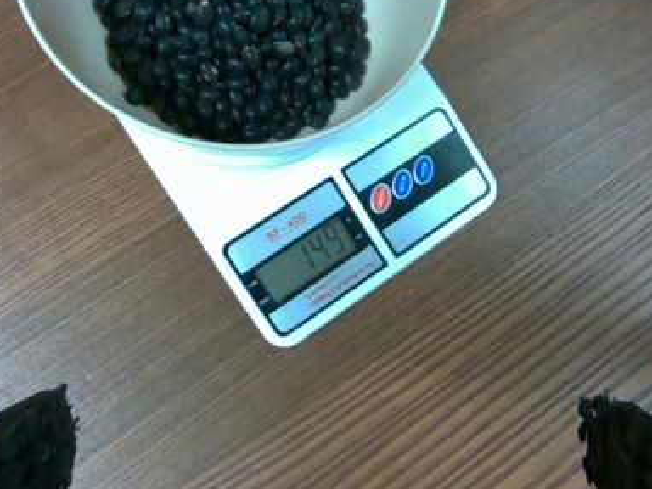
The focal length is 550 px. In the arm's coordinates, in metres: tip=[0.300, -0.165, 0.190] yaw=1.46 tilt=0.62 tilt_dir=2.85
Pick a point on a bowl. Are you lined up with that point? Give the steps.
Bowl: at (413, 38)
Spot straight below the gripper: (293, 349)
Offset right in the picture ≈ 0.044 m
Offset up in the picture ≈ 0.134 m
Picture right, in the arm's axes = (cos(yaw), sin(yaw)) = (cos(1.46), sin(1.46)) = (0.111, 0.994)
Picture up, in the arm's axes = (-sin(yaw), cos(yaw)) = (-0.994, 0.111)
Move = offset right × picture right + offset up × picture up = 0.044 × (0.111, 0.994) + 0.134 × (-0.994, 0.111) = (-0.128, 0.059) m
Goal = tip + move = (0.300, -0.165) + (-0.128, 0.059) = (0.172, -0.106) m
Length of the move = √((-0.128)² + 0.059²) = 0.141 m
Lined up (within 0.02 m)? 0.141 ≥ 0.02, so no
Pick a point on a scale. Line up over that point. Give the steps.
Scale: at (435, 201)
Spot straight below the gripper: (293, 349)
Offset right in the picture ≈ 0.075 m
Offset up in the picture ≈ 0.079 m
Picture right, in the arm's axes = (cos(yaw), sin(yaw)) = (cos(1.46), sin(1.46)) = (0.111, 0.994)
Picture up, in the arm's axes = (-sin(yaw), cos(yaw)) = (-0.994, 0.111)
Move = offset right × picture right + offset up × picture up = 0.075 × (0.111, 0.994) + 0.079 × (-0.994, 0.111) = (-0.070, 0.083) m
Goal = tip + move = (0.300, -0.165) + (-0.070, 0.083) = (0.230, -0.082) m
Length of the move = √((-0.070)² + 0.083²) = 0.109 m
Lined up to begin with (within 0.02 m)? 0.109 ≥ 0.02, so no
